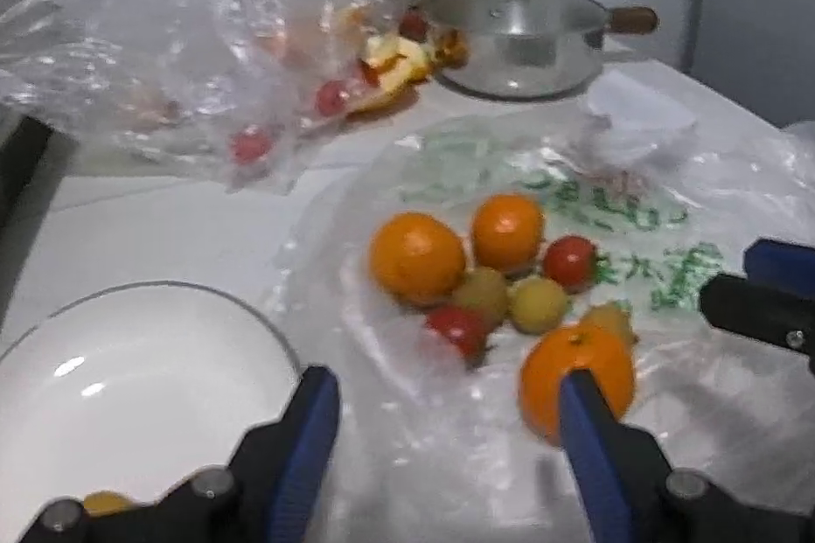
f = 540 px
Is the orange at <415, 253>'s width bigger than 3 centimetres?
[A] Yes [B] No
A
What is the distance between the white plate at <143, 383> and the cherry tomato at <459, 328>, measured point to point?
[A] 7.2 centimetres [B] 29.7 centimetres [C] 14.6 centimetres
C
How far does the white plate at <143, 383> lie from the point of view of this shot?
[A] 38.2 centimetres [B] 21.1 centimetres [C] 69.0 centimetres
B
